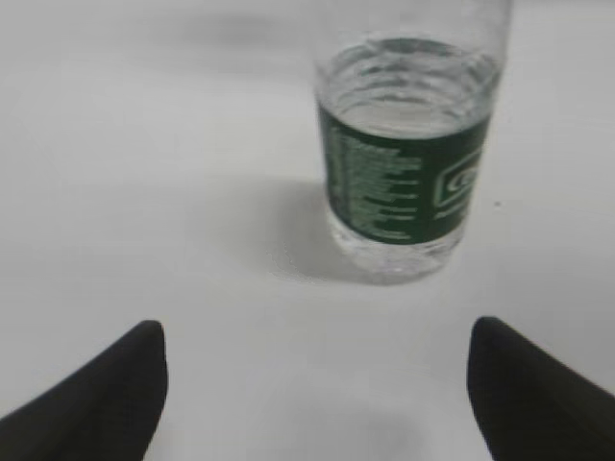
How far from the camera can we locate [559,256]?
21.0cm

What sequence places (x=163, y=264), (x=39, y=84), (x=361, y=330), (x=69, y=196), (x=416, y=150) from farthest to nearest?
(x=39, y=84)
(x=69, y=196)
(x=163, y=264)
(x=361, y=330)
(x=416, y=150)

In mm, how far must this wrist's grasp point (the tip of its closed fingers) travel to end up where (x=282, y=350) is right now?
74

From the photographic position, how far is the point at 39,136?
0.949 ft

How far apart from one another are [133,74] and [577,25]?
1.044ft

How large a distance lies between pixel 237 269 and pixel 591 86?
24.4 cm

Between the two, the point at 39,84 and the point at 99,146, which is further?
the point at 39,84

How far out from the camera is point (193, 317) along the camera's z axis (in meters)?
0.202

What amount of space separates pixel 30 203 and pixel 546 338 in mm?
255

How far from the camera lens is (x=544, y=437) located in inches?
3.36

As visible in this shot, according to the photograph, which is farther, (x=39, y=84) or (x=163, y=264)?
(x=39, y=84)

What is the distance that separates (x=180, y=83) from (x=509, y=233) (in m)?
0.228

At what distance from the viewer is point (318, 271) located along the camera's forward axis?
0.699 ft

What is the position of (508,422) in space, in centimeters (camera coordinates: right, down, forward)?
(4.2, 4.3, 9.9)

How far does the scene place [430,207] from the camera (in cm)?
16.5

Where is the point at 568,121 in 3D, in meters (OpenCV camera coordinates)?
(0.149, -0.053, 0.273)

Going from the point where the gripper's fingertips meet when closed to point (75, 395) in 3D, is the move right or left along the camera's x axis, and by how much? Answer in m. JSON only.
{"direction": "left", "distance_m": 0.044}

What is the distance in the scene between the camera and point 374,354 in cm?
18.6

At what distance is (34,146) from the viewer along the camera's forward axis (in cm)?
28.3

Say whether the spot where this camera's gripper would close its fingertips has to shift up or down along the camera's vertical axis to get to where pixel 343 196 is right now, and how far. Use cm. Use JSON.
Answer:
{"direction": "up", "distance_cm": 4.2}

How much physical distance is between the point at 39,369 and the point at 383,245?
0.479ft

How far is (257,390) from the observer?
0.590 ft

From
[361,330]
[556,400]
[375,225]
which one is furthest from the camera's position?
[361,330]

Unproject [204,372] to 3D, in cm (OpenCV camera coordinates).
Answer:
(-4.0, 6.2, 18.6)

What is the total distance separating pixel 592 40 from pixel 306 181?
0.235 m

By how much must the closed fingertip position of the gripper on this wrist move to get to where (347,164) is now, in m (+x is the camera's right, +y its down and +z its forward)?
(0.011, -0.052, 0.040)

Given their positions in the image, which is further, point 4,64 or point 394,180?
point 4,64
